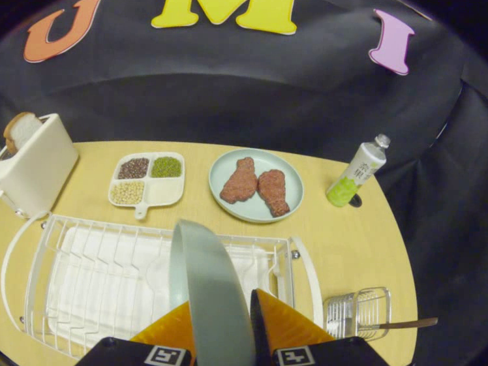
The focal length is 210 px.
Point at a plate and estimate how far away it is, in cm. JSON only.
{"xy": [250, 211], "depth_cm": 43.2}
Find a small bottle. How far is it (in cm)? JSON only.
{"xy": [369, 158], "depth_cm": 33.9}
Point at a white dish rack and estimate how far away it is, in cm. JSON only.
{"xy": [96, 286], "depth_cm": 28.8}
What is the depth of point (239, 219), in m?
0.421
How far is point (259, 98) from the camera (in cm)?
50.8
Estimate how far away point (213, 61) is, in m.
0.397
